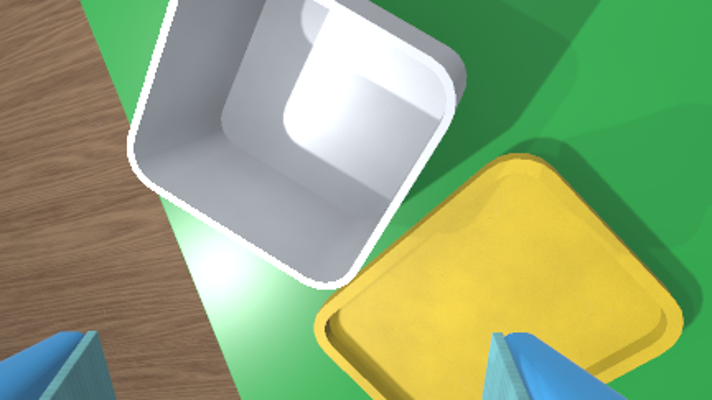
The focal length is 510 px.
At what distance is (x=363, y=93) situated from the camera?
227mm

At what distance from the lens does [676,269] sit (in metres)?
0.221

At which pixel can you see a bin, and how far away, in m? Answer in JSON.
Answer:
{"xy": [289, 109], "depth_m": 0.238}

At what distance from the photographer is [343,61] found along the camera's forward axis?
0.737ft

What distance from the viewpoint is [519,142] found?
0.723ft

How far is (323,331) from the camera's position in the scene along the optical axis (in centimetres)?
26.2

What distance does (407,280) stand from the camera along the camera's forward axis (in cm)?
25.0

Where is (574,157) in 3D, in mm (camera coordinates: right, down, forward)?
(91, -18, 217)

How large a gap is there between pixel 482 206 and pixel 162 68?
0.470 ft

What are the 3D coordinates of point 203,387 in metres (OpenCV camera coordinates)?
(-0.492, 0.608, 1.604)

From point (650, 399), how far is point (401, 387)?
0.391 feet

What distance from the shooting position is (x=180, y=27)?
0.173 metres

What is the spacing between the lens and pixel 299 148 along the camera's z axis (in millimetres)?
243

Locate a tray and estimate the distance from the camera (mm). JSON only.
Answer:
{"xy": [483, 285], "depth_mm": 241}
